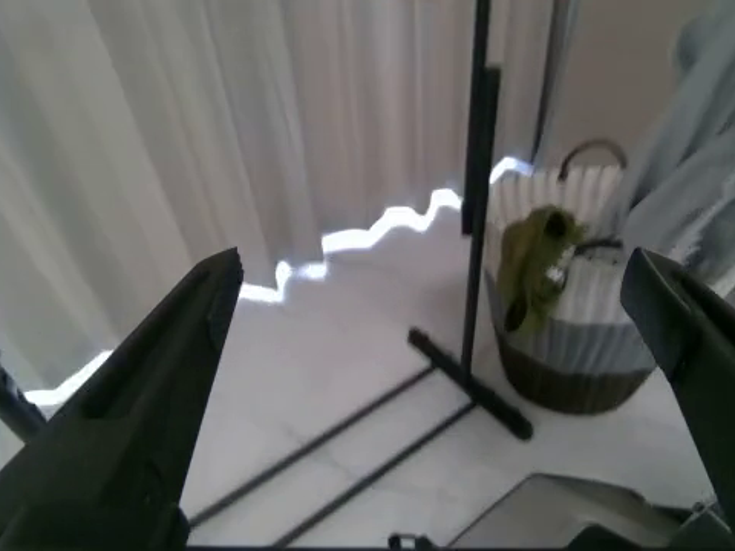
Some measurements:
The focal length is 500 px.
How far away from the viewer does point (2, 331) sit (metres)? Round it. Reply in plain English. Answer: Point (2, 331) sits 1.2 meters from the camera.
Find the depth of point (221, 193). Measure in metres. Round it. Reply in plain English. Answer: The camera sees point (221, 193) at a depth of 1.3 meters.
Where along the depth axis is point (22, 322), counting from the camera (metres)? Round it. Reply in plain English. Answer: The depth of point (22, 322) is 1.2 meters.
Depth-wise, how much farther is point (369, 52) than point (510, 349) (metres)? Round it. Reply in plain English. Answer: Subtracting the depth of point (510, 349) from that of point (369, 52) gives 0.3 meters.
Which is closer to the camera if you compare point (585, 48) and point (495, 163)? Reply in plain English. Answer: Between point (585, 48) and point (495, 163), the lens is nearest to point (585, 48).
Point (22, 322) and point (369, 52): distance (metres)? Round it. Reply in plain English. Answer: Between point (22, 322) and point (369, 52), the distance is 1.1 meters.
